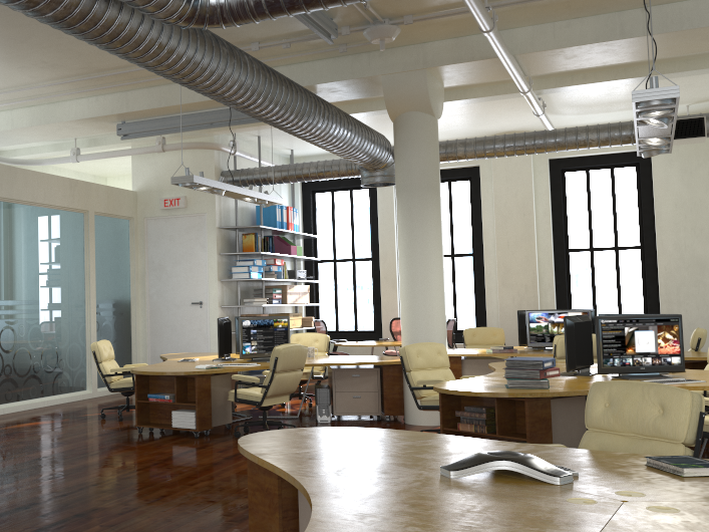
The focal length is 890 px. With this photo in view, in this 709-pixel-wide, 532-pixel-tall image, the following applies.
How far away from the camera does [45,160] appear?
592 inches

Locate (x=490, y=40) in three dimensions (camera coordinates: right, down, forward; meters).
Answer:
(1.30, -2.23, 9.39)

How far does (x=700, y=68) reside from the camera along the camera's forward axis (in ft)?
41.3

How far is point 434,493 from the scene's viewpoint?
3.52 m

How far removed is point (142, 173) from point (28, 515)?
1016cm

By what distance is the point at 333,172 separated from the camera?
14691mm

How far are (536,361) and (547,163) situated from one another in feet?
33.1

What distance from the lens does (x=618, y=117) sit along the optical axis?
16401mm

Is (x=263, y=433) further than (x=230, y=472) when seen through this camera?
No

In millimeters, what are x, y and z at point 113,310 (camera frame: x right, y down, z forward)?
(-4007, 770, 14662)

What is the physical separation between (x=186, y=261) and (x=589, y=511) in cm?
1242

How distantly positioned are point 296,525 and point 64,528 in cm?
198

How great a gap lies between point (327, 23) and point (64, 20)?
13.7 ft

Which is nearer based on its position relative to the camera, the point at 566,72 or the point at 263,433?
the point at 263,433

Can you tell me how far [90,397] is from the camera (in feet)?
45.0

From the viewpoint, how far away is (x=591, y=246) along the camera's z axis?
17312 mm

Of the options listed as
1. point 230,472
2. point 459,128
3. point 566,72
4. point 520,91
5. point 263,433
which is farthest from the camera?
point 459,128

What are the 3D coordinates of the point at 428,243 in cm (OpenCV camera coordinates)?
(83, -27, 1105)

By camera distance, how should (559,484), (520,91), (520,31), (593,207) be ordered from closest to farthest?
(559,484) → (520,31) → (520,91) → (593,207)

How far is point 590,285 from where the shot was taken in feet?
79.9

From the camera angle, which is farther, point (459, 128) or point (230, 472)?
point (459, 128)

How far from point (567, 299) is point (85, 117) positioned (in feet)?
30.9

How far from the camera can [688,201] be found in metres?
16.6
